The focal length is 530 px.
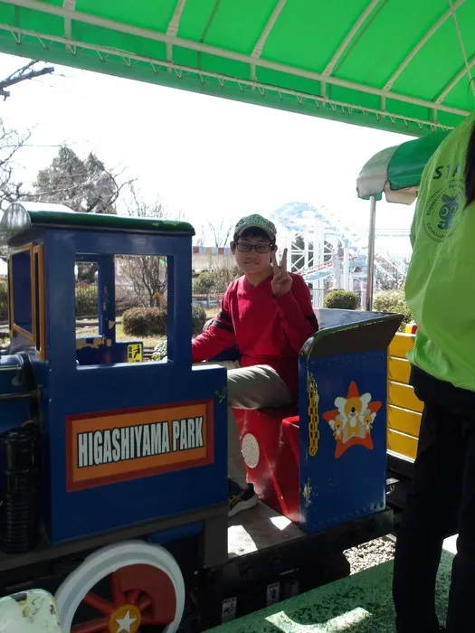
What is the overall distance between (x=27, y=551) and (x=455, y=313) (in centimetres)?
141

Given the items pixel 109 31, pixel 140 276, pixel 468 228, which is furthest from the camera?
pixel 140 276

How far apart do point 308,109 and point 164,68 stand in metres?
1.12

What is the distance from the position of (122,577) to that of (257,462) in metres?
0.94

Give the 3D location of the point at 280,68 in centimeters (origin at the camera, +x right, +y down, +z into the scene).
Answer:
(28, -160, 339)

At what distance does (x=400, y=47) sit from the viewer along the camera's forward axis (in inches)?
141

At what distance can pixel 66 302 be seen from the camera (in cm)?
161

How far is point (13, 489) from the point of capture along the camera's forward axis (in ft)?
5.16

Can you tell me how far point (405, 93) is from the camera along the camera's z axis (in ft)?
13.0

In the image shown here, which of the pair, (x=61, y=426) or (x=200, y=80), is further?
(x=200, y=80)

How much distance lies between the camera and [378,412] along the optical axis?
237 cm

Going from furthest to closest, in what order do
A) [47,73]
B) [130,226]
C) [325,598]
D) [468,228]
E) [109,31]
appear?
[47,73]
[109,31]
[325,598]
[130,226]
[468,228]

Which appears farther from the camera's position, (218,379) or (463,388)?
(218,379)

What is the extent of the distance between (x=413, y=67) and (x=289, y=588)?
11.3 feet

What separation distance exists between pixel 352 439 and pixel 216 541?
73 centimetres

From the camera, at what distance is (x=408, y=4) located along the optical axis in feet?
10.8

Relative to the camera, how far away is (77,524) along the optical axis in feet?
5.43

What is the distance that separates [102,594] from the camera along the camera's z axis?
1.82 meters

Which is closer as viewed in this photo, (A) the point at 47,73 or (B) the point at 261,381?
(B) the point at 261,381

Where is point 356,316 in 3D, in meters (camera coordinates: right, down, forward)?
(0.63, 0.00, 2.80)

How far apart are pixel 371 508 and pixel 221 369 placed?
1057 mm

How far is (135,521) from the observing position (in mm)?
1758

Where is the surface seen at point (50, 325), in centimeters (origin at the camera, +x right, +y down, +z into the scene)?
(-56, 3, 159)
